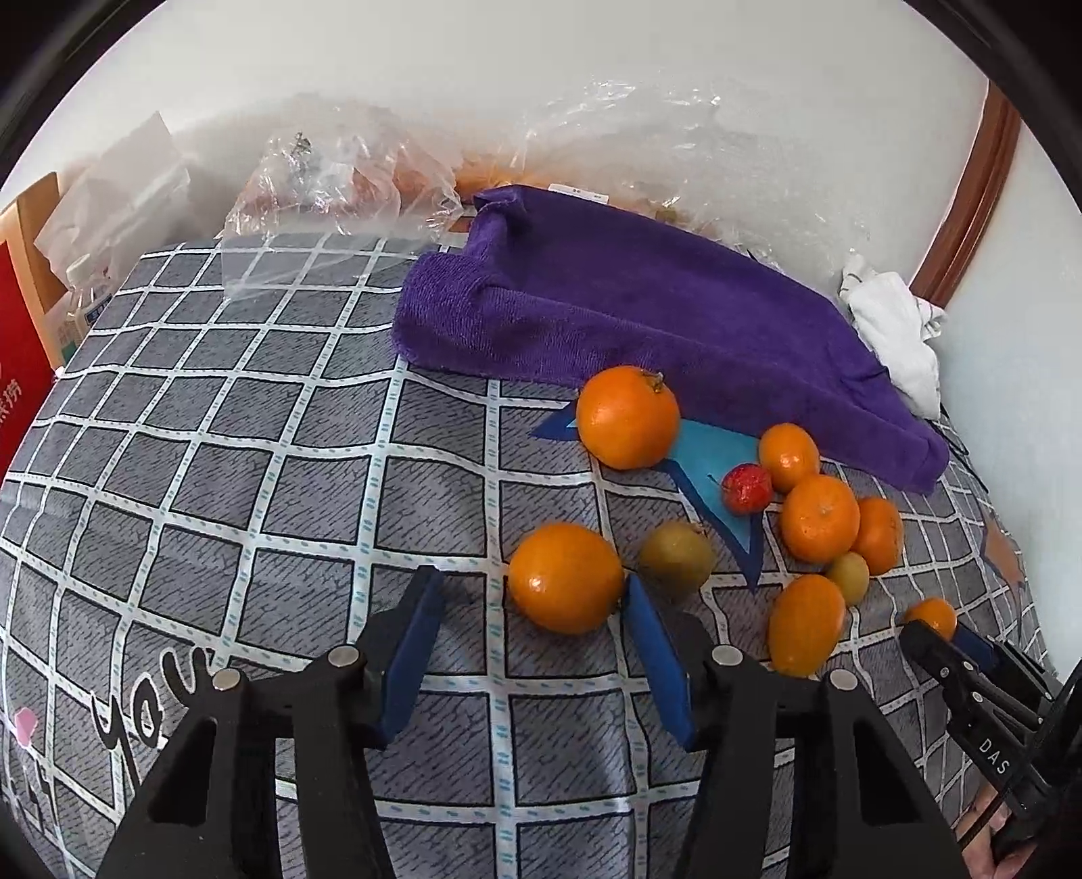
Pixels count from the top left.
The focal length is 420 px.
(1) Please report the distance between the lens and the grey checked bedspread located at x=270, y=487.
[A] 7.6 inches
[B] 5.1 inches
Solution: B
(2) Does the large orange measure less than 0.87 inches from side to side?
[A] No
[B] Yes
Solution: A
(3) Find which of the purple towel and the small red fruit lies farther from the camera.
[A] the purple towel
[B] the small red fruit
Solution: A
